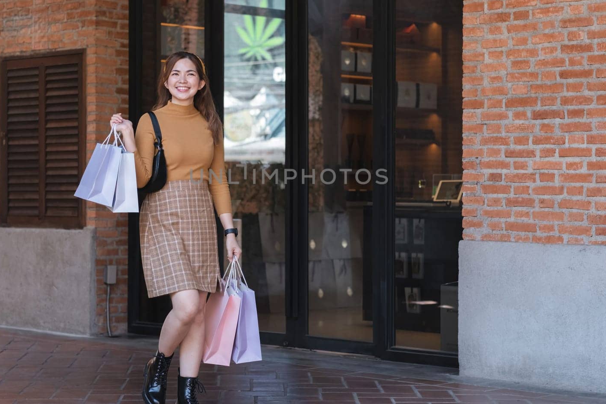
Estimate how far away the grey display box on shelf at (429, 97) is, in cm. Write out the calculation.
Edge pixels: (428, 83), (428, 109)
True size ≈ 17.6 cm
Apparent size = 109 − 83 = 26 px
Focal length ≈ 910 px
Distance from the camera = focal length × true size ÷ apparent size = 910 × 17.6 ÷ 26 = 616.0 cm
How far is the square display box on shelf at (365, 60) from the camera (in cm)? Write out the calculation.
Edge pixels: (364, 51), (364, 73)
True size ≈ 14.7 cm
Apparent size = 73 − 51 = 22 px
Distance from the camera = focal length × true size ÷ apparent size = 910 × 14.7 ÷ 22 = 608.0 cm
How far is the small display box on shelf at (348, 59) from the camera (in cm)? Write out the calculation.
Edge pixels: (348, 49), (348, 71)
True size ≈ 15.2 cm
Apparent size = 71 − 49 = 22 px
Distance from the camera = focal length × true size ÷ apparent size = 910 × 15.2 ÷ 22 = 628.7 cm
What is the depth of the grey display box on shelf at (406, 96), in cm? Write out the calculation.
Edge pixels: (406, 81), (406, 107)
True size ≈ 17.9 cm
Apparent size = 107 − 81 = 26 px
Distance from the camera = focal length × true size ÷ apparent size = 910 × 17.9 ÷ 26 = 626.5 cm
